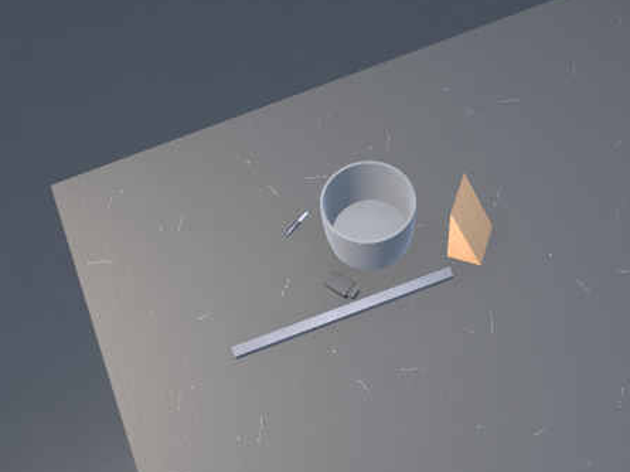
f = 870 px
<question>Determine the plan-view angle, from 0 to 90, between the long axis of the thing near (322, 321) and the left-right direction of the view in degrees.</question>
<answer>19 deg</answer>
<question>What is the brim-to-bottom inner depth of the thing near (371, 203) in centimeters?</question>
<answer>7.9 cm</answer>
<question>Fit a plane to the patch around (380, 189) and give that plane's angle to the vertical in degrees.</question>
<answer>5 deg</answer>
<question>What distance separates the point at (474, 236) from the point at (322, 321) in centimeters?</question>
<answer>21.6 cm</answer>
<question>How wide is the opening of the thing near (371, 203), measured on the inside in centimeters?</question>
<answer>11.0 cm</answer>
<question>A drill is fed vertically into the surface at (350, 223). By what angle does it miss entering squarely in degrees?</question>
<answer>0 deg</answer>
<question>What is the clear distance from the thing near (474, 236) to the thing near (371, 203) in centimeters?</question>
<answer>4.6 cm</answer>
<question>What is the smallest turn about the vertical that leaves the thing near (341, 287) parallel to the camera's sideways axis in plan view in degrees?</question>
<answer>36 deg</answer>
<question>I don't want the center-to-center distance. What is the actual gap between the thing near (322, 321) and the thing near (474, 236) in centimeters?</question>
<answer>1.8 cm</answer>
